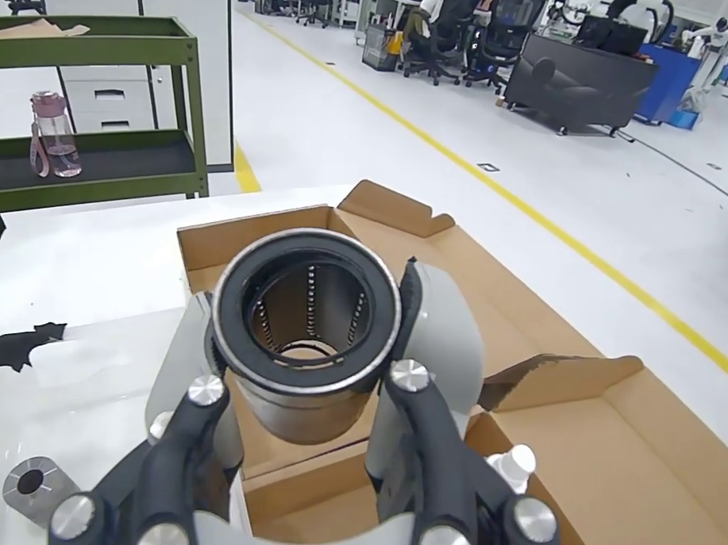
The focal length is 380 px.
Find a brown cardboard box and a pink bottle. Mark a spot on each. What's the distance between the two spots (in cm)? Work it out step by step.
Brown cardboard box: at (621, 494), depth ≈ 29.6 cm
Pink bottle: at (53, 145), depth ≈ 100.2 cm
Gap in the image plane ≈ 112.6 cm
Depth gap = 100.2 - 29.6 = 70.6 cm
Distance = √(gap in the image plane² + depth gap²) = √(112.6² + 70.6²) = 132.9 cm
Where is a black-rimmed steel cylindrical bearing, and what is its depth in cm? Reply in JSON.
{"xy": [304, 405], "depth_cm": 9.9}
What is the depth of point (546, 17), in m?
3.874
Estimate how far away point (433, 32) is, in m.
3.992
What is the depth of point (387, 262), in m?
0.458
